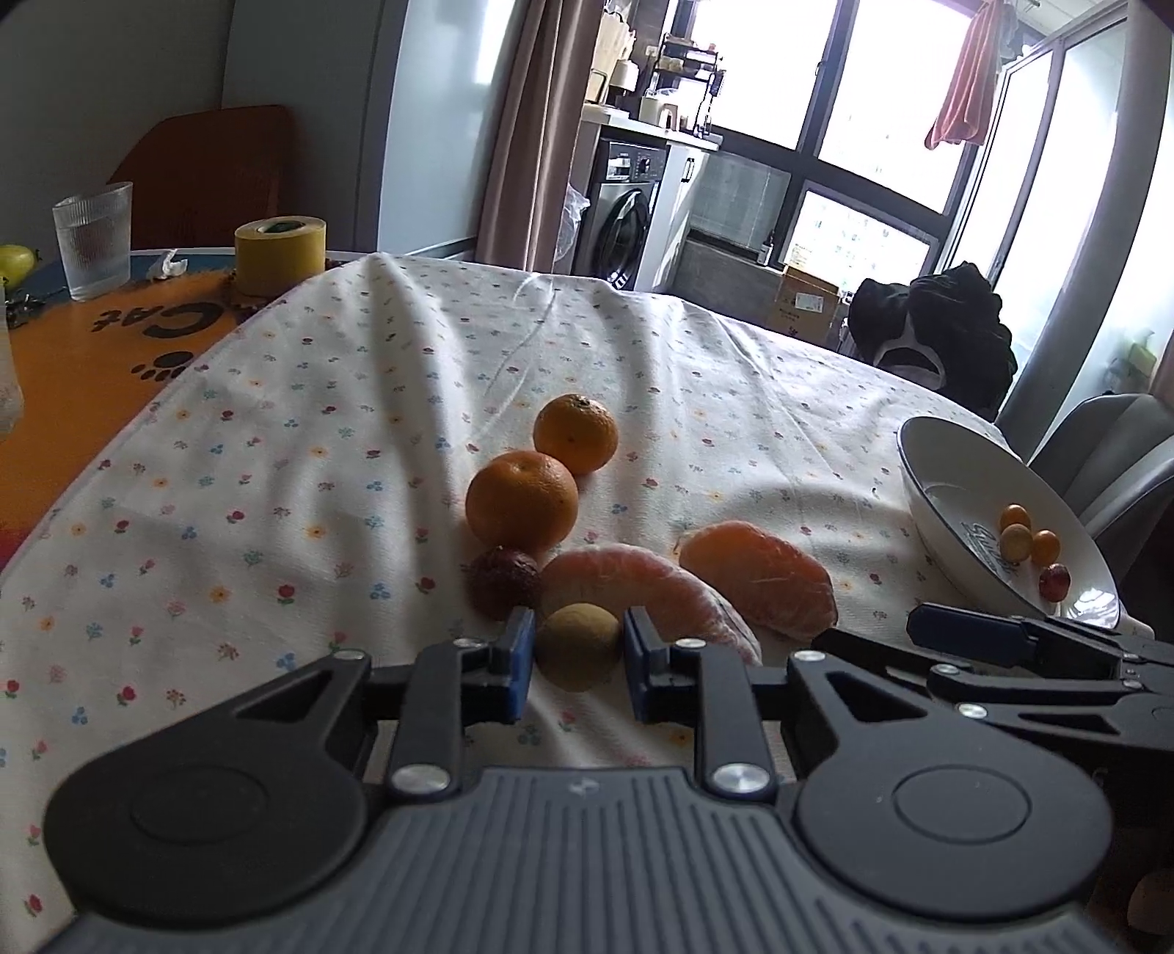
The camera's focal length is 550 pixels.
If the bowl at pixel (x=960, y=478) were slid sideways to the nearer side edge of the photo, which edge would it reach, right or left? Answer in JSON. -> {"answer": "right"}
Looking from the camera, on which side of the small round brown-green fruit at pixel (x=577, y=643) would you find the yellow tape roll at pixel (x=279, y=253), right or left? Answer in JSON. -> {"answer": "left"}
If this image were projected onto a thin translucent screen, which side of the small round brown-green fruit at pixel (x=577, y=643) would the yellow tape roll at pixel (x=279, y=253) seem to be on, left or right, to someone standing beside the projector? Answer in JSON. -> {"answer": "left"}
If a fog effect that thickens with distance were added to this image, which of the small round brown-green fruit at pixel (x=577, y=643) or the yellow tape roll at pixel (x=279, y=253) would stay more clearly visible? Answer in JSON. -> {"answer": "the small round brown-green fruit"}
If the lens is focused on the small round brown-green fruit at pixel (x=577, y=643), should I tell the photographer to turn the focus nearer or farther to sharpen the yellow tape roll at pixel (x=279, y=253)? Answer in JSON. -> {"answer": "farther"}
